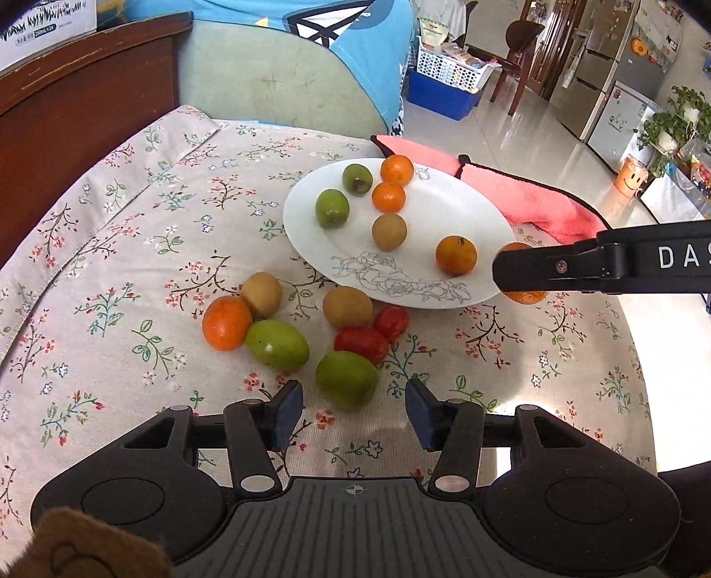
What's the 3D distance the surface at column 322, row 434 to the green fruit at column 347, row 378 in cm? Digits only.
Answer: 3.4
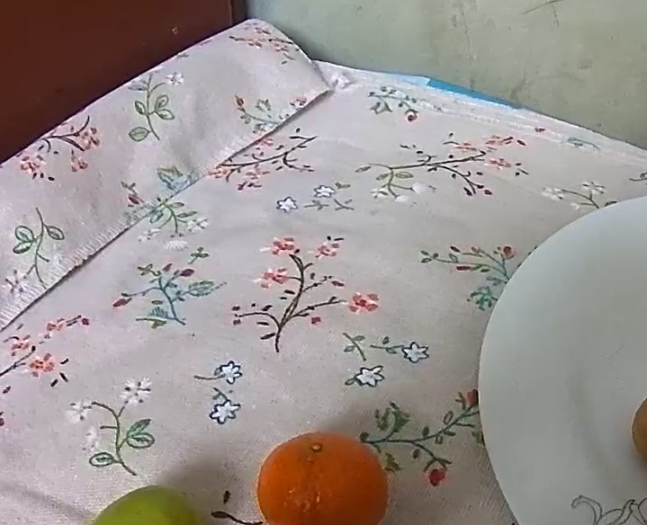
What's the 3D distance the surface at column 611, row 410 to the surface at column 453, row 396 in cm? Digits only.
Answer: 4.9
